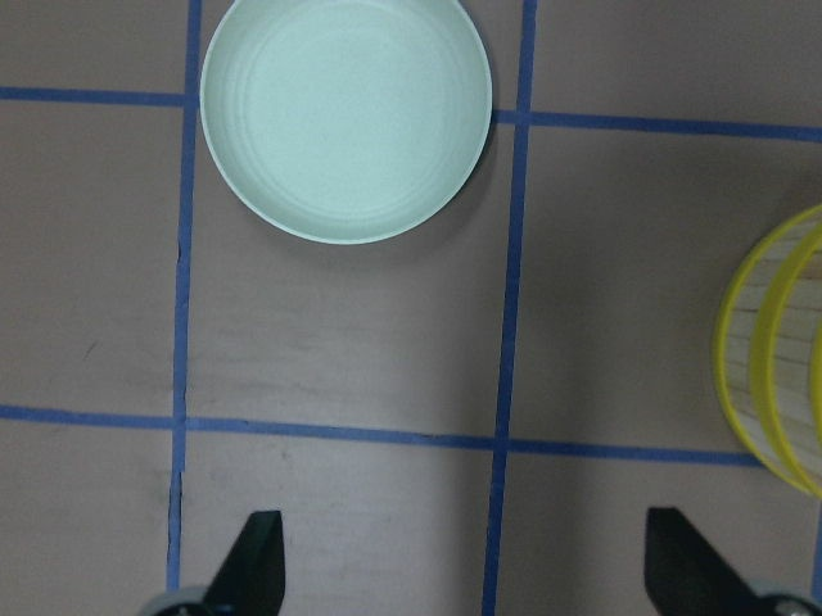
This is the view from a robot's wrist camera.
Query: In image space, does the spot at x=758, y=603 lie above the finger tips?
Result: No.
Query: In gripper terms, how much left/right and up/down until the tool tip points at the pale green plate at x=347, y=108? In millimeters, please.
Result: left 61; up 174
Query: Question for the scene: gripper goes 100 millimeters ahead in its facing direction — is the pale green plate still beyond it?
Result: Yes.
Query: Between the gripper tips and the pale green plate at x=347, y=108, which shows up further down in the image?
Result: The gripper tips.
